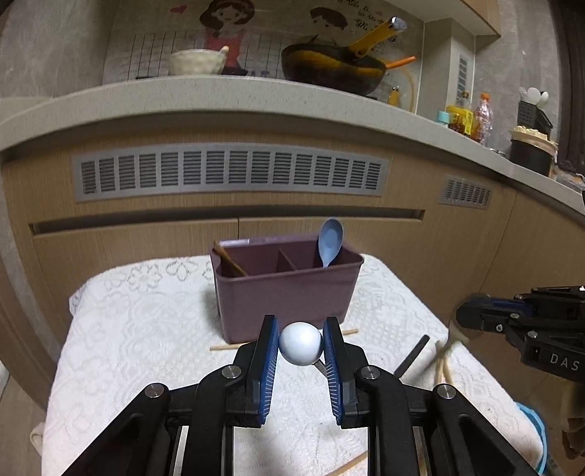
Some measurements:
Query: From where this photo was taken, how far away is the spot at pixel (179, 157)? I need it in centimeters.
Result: around 36.3 cm
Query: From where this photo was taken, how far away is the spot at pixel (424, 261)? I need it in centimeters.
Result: around 65.2 cm
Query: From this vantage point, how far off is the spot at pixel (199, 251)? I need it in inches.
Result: around 17.4 in
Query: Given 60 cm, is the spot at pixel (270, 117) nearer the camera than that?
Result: yes
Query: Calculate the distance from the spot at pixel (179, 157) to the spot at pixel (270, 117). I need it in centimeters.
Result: around 15.9 cm
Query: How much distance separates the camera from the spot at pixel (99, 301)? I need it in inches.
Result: around 12.4 in
